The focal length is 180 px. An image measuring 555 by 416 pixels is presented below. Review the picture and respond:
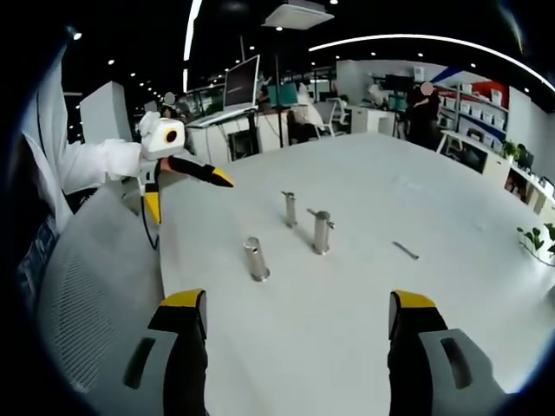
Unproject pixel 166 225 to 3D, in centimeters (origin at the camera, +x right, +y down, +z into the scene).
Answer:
(-26.7, 2.9, 34.2)

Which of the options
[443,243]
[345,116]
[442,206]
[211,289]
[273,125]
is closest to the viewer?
[211,289]

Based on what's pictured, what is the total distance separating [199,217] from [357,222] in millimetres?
314

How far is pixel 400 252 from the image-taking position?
0.809 feet

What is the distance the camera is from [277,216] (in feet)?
1.13

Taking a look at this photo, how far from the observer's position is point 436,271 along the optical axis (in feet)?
0.67

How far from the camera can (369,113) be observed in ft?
9.19

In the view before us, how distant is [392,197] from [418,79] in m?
5.50

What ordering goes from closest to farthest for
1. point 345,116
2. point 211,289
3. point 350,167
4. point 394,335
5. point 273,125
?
point 394,335
point 211,289
point 350,167
point 273,125
point 345,116

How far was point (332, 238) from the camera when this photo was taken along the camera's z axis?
287 millimetres

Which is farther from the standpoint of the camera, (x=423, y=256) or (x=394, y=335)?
(x=423, y=256)

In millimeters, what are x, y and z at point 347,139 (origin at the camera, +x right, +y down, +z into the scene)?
(283, -346, 803)

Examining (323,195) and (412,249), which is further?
(323,195)

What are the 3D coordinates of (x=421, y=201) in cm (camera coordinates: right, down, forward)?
(31.7, -2.6, 35.5)

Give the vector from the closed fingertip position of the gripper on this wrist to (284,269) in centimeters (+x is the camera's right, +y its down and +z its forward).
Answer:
(-0.8, 1.7, 11.9)

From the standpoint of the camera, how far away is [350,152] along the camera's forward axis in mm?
638

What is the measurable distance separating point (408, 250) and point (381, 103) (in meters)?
4.84

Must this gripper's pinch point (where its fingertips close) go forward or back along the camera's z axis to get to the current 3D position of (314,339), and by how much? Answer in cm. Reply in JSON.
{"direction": "forward", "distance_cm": 3.7}

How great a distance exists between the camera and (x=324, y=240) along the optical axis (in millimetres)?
249

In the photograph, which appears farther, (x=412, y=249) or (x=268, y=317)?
(x=412, y=249)

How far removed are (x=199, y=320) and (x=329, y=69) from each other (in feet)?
21.56

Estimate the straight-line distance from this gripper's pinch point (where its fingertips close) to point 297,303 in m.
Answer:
0.09

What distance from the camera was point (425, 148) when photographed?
0.75 metres

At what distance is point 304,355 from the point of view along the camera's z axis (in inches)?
5.80

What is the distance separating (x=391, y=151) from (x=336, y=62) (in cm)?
609.8

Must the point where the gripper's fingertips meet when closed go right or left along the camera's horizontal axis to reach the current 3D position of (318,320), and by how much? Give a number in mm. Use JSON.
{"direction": "right", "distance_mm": 31}

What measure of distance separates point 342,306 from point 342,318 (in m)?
0.02
